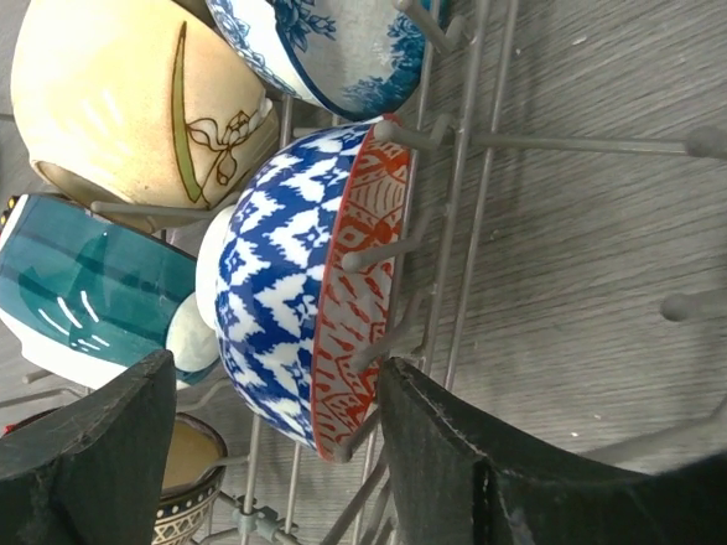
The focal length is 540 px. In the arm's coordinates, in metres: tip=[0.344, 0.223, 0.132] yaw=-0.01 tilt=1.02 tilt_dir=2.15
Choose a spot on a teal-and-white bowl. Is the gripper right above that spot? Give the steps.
Teal-and-white bowl: pixel (83, 297)
Spot straight below the gripper: (276, 368)
Error right in the picture ≈ -0.085 m
Error up in the picture ≈ 0.016 m
Picture right, in the arm's axes = (cos(yaw), sin(yaw)) = (cos(-0.01), sin(-0.01)) = (1.000, -0.010)
Picture up, in the arm's axes = (-sin(yaw), cos(yaw)) = (0.010, 1.000)
Move = error right × picture right + error up × picture up = -0.085 × (1.000, -0.010) + 0.016 × (0.010, 1.000) = (-0.085, 0.017) m
New position = tip + move = (0.344, 0.223) + (-0.085, 0.017) = (0.259, 0.240) m
Distance to move = √((-0.085)² + 0.017²) = 0.087 m
Lined up (within 0.02 m)? 0.087 ≥ 0.02, so no
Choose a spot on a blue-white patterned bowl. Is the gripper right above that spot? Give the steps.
Blue-white patterned bowl: pixel (287, 311)
Spot straight below the gripper: (276, 368)
Error right in the picture ≈ 0.011 m
Error up in the picture ≈ 0.017 m
Picture right, in the arm's axes = (cos(yaw), sin(yaw)) = (cos(-0.01), sin(-0.01)) = (1.000, -0.010)
Picture up, in the arm's axes = (-sin(yaw), cos(yaw)) = (0.010, 1.000)
Move = error right × picture right + error up × picture up = 0.011 × (1.000, -0.010) + 0.017 × (0.010, 1.000) = (0.011, 0.017) m
New position = tip + move = (0.344, 0.223) + (0.011, 0.017) = (0.355, 0.240) m
Distance to move = √(0.011² + 0.017²) = 0.02025 m
Lined up (within 0.02 m)? 0.02025 ≥ 0.02, so no
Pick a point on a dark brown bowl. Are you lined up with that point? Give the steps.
Dark brown bowl: pixel (183, 489)
Spot straight below the gripper: (276, 368)
Error right in the picture ≈ -0.088 m
Error up in the picture ≈ -0.074 m
Picture right, in the arm's axes = (cos(yaw), sin(yaw)) = (cos(-0.01), sin(-0.01)) = (1.000, -0.010)
Picture up, in the arm's axes = (-sin(yaw), cos(yaw)) = (0.010, 1.000)
Move = error right × picture right + error up × picture up = -0.088 × (1.000, -0.010) + (-0.074) × (0.010, 1.000) = (-0.089, -0.073) m
New position = tip + move = (0.344, 0.223) + (-0.089, -0.073) = (0.255, 0.150) m
Distance to move = √((-0.089)² + (-0.073)²) = 0.115 m
Lined up (within 0.02 m)? 0.115 ≥ 0.02, so no
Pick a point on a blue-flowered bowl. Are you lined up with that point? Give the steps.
Blue-flowered bowl: pixel (326, 43)
Spot straight below the gripper: (276, 368)
Error right in the picture ≈ -0.027 m, ignoring height (the point only appears right of the landing spot because of the viewpoint)
Error up in the picture ≈ 0.111 m
Picture right, in the arm's axes = (cos(yaw), sin(yaw)) = (cos(-0.01), sin(-0.01)) = (1.000, -0.010)
Picture up, in the arm's axes = (-sin(yaw), cos(yaw)) = (0.010, 1.000)
Move = error right × picture right + error up × picture up = -0.027 × (1.000, -0.010) + 0.111 × (0.010, 1.000) = (-0.026, 0.111) m
New position = tip + move = (0.344, 0.223) + (-0.026, 0.111) = (0.318, 0.334) m
Distance to move = √((-0.026)² + 0.111²) = 0.114 m
Lined up (within 0.02 m)? 0.114 ≥ 0.02, so no
